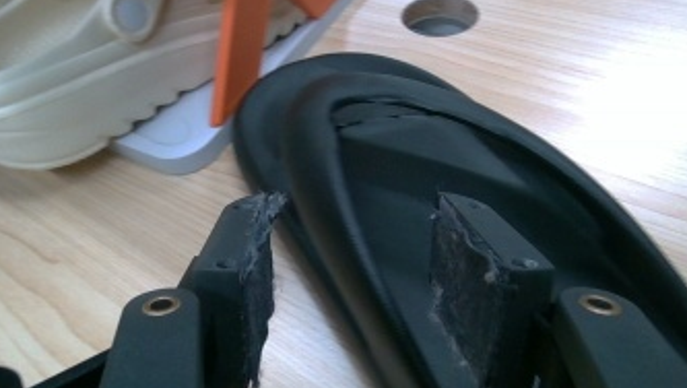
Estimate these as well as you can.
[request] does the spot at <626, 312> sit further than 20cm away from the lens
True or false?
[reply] False
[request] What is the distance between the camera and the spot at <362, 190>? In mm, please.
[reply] About 210mm
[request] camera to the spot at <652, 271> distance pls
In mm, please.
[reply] About 165mm
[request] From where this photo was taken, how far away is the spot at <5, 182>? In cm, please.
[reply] About 24.6cm
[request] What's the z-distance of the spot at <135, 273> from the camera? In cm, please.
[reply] About 20.0cm
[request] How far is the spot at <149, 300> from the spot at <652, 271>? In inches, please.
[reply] About 6.7in
